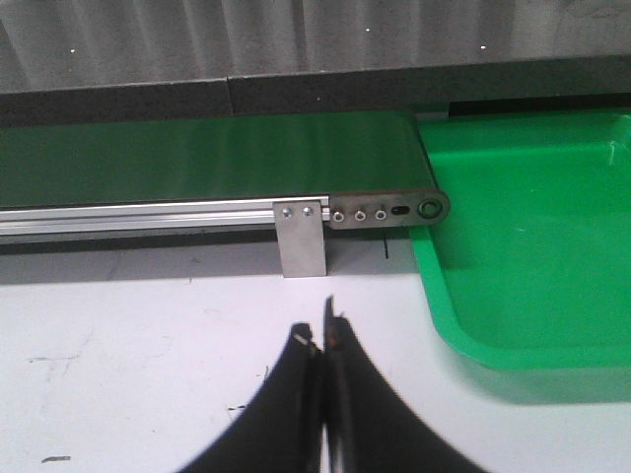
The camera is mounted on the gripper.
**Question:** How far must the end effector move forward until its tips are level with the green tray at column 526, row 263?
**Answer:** ~23.1 cm

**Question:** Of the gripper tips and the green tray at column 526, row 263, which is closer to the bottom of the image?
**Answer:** the gripper tips

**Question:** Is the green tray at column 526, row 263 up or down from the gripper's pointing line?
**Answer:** down

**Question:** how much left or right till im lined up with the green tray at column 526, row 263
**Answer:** right by 15.4 cm

